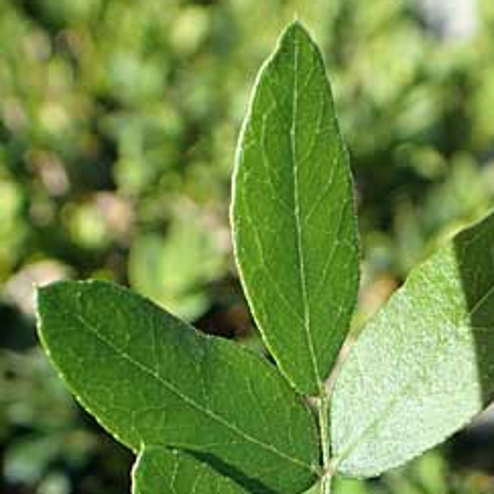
Question: longest dimension the green leaflet at (297,214)
Answer in cm.
Answer: approx. 3.9cm

Question: Give me the width of the green leaflet at (297,214), please. Answer in cm.
Answer: approx. 1.3cm

Question: what depth is the green leaflet at (297,214) at
Answer in cm.
Answer: approx. 24.0cm

